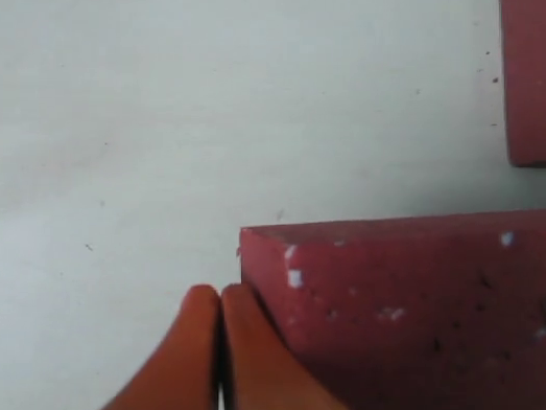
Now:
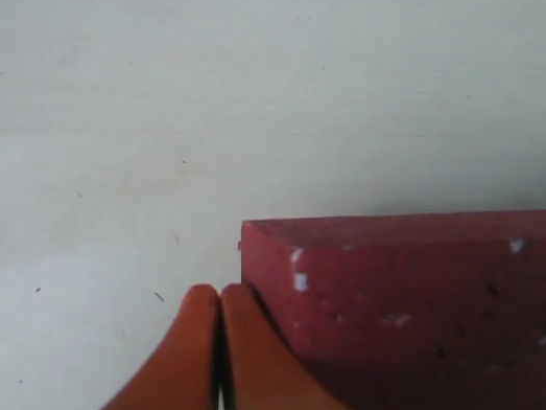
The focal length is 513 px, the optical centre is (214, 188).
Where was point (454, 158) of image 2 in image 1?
[320, 137]
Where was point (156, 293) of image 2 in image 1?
[86, 245]
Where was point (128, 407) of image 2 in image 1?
on the gripper
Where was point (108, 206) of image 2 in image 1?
[46, 177]
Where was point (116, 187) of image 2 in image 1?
[52, 162]
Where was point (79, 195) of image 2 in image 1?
[22, 168]
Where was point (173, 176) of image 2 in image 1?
[99, 152]
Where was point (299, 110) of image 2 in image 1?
[200, 99]
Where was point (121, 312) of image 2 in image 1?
[59, 260]
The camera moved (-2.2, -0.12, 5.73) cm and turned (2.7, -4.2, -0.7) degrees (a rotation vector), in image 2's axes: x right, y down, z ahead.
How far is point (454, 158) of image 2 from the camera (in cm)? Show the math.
Match in image 1: (320, 137)
Lens distortion: small
With the camera's turn undone = (320, 137) rotated by (-2.7, 4.2, 0.7) degrees = (360, 162)
Shift in x = 360 - 454 = -94 px
Pixels from centre = 360 - 214 = 146 px
Depth = (focal length * move right - pixels from centre * move ahead) / shift = (513 * (-2.2) - 146 * 5.73) / (-94) = (-1128.6 - 836.58) / (-94) = -1965.18 / (-94) = 20.9 cm
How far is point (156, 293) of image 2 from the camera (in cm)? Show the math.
Match in image 1: (86, 245)
Lens distortion: small
With the camera's turn undone = (86, 245) rotated by (-2.7, 4.2, 0.7) degrees = (124, 267)
Shift in x = 124 - 156 = -32 px
Pixels from centre = 124 - 214 = -90 px
Depth = (focal length * move right - pixels from centre * move ahead) / shift = (513 * (-2.2) - (-90) * 5.73) / (-32) = (-1128.6 - (-515.7)) / (-32) = -612.9 / (-32) = 19.2 cm
